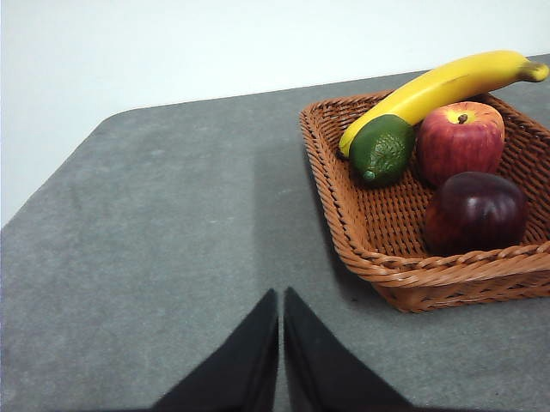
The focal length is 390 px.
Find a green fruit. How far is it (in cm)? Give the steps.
Location: (381, 149)
Edge pixels: (358, 134), (406, 166)
Size in pixels = √((406 − 358)² + (166 − 134)²) = 58 px
Physical size ≈ 5.3 cm
Depth = focal length × physical size / size in pixels = 390 × 5.3 / 58 = 35.6 cm
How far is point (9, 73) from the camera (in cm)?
65.3
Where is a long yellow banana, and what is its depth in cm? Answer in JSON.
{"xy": [468, 76], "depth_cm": 37.5}
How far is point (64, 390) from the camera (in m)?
0.237
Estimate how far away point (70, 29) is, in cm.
62.8
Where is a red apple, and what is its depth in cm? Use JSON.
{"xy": [461, 136], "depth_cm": 31.0}
